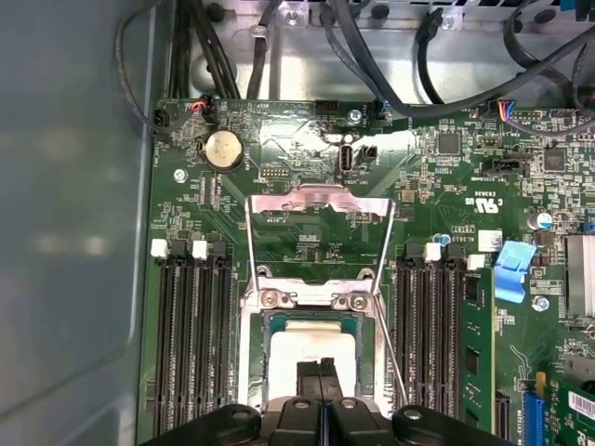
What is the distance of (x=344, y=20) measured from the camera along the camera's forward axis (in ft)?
0.468

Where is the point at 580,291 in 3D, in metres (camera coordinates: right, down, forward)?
(0.145, 0.033, 0.186)

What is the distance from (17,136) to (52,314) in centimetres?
6.1

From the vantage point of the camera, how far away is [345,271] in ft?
0.644

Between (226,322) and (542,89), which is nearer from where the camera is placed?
(226,322)

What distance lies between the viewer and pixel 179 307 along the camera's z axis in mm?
192

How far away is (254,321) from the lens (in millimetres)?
193

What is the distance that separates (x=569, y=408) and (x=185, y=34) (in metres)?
0.281

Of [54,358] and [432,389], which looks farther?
[432,389]

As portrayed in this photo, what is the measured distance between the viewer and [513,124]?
18.6cm

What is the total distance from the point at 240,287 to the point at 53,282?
0.089m

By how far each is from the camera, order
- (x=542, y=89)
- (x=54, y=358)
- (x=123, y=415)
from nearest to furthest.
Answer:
1. (x=54, y=358)
2. (x=123, y=415)
3. (x=542, y=89)

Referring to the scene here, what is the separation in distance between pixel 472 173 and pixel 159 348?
0.626 feet

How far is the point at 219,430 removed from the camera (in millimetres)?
91

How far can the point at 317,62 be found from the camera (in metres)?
0.220

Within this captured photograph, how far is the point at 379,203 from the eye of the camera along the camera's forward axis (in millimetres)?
152

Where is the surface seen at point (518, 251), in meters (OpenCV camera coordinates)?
(0.115, 0.013, 0.188)
